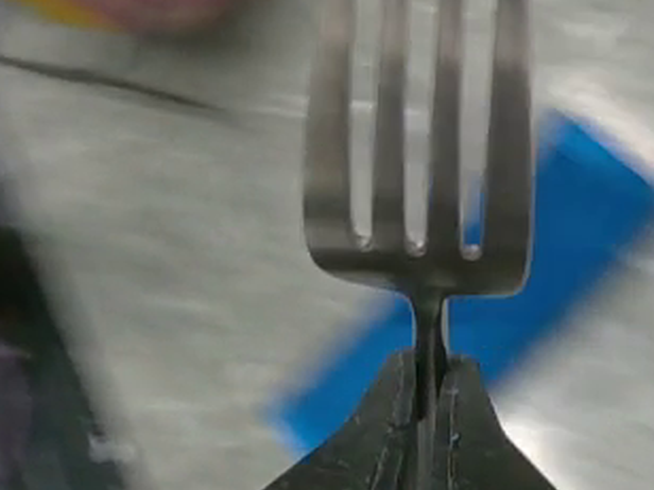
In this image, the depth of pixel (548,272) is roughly 42.3 cm.
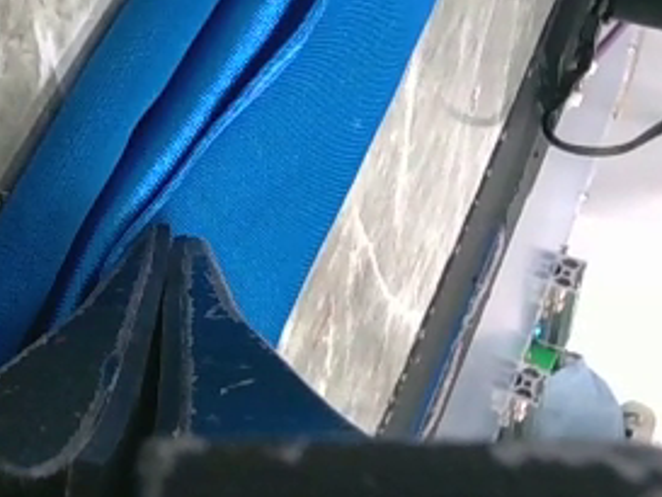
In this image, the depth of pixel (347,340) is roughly 30.3 cm.
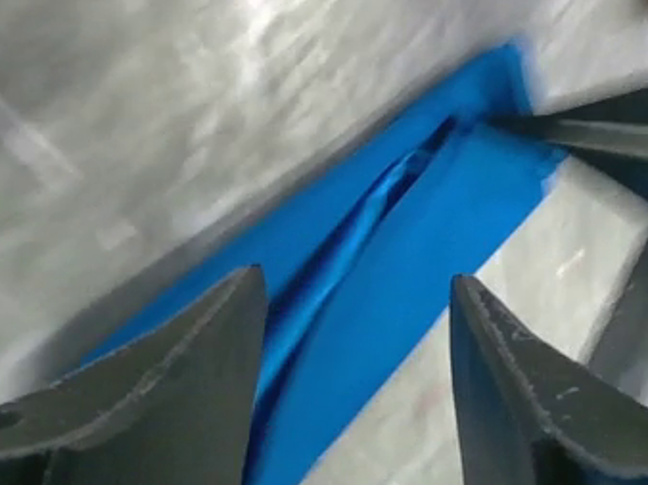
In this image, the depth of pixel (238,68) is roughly 23.6 cm.
